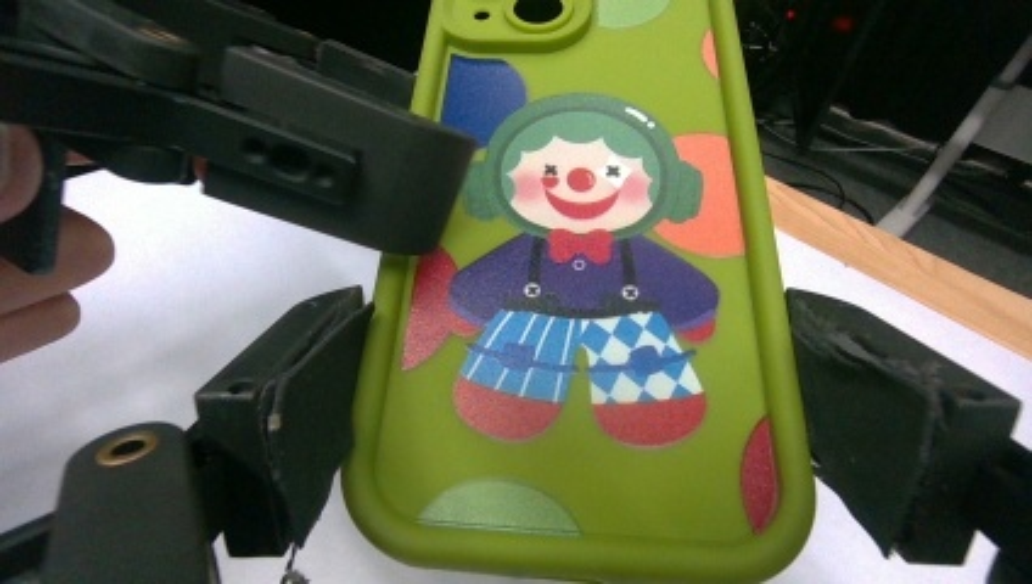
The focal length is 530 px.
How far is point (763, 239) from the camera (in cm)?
9.6
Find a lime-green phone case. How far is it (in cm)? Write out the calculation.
Pixel: (582, 429)
Opposite edges: (376, 290), (782, 290)
Span in pixels = 782 − 376 = 406 px
Physical span ≈ 7.2 cm
Depth = focal length × physical span ÷ span in pixels = 530 × 7.2 ÷ 406 = 9.4 cm
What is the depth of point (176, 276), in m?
0.299
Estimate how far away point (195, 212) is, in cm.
33.8
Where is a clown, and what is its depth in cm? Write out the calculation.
Pixel: (578, 288)
Opposite edges: (471, 264), (703, 273)
Span in pixels = √((703 − 471)² + (273 − 264)²) = 232 px
Physical span ≈ 4.3 cm
Depth = focal length × physical span ÷ span in pixels = 530 × 4.3 ÷ 232 = 9.8 cm
